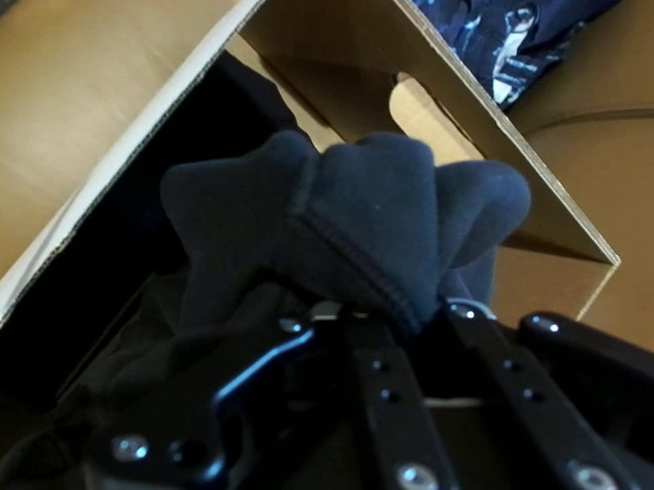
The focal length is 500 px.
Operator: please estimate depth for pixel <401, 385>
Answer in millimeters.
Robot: 95 mm
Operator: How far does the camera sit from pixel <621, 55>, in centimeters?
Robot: 59.1 cm
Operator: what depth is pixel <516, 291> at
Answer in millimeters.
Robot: 469 mm
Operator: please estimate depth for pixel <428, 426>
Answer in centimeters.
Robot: 8.2 cm
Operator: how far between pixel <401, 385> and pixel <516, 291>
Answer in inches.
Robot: 16.0 in
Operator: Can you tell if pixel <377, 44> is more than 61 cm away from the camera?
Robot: no
